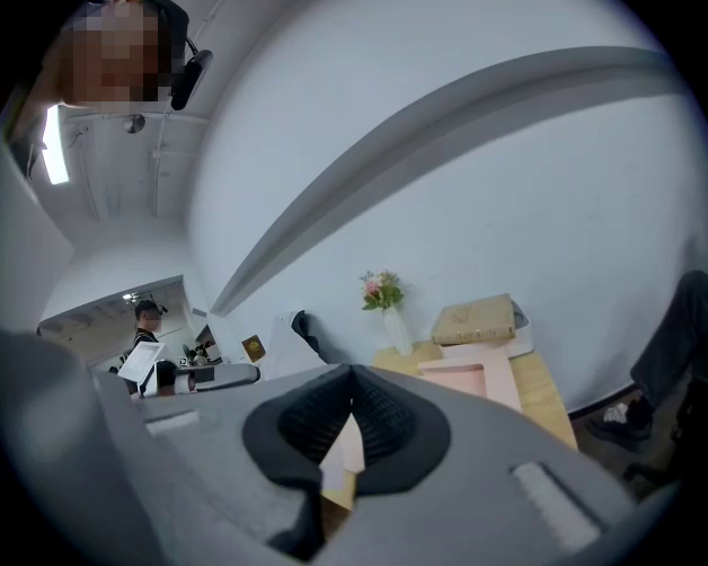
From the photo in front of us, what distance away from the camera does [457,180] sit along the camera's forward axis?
0.494m

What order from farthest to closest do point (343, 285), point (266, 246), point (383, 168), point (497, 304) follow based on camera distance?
1. point (266, 246)
2. point (343, 285)
3. point (383, 168)
4. point (497, 304)

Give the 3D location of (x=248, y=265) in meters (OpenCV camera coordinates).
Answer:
(-0.810, -0.133, 1.172)

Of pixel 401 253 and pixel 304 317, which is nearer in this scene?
pixel 401 253

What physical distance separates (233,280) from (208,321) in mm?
1653

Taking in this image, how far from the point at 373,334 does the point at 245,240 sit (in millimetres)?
969

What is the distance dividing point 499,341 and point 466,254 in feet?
1.043

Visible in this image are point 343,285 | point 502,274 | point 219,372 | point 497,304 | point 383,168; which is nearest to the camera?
point 219,372

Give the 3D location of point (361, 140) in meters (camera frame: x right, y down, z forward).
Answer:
(0.028, -0.477, 0.468)

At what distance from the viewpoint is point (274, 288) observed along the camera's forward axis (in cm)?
118.9

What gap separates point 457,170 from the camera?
0.484 meters

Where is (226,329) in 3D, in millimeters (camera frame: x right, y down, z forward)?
(-1933, 719, 2157)

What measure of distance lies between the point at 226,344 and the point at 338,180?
271.3cm

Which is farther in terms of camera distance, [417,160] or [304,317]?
[304,317]

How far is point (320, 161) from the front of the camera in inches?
21.88

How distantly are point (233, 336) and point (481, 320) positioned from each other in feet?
9.412

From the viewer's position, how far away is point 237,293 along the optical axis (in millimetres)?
1635

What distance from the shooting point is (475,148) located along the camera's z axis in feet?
1.401

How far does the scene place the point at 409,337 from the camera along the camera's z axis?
66.7 centimetres

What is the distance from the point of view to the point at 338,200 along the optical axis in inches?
29.49

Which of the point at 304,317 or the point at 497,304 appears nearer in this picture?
the point at 497,304

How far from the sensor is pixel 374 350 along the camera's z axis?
0.850m

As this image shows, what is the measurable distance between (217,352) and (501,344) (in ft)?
13.136
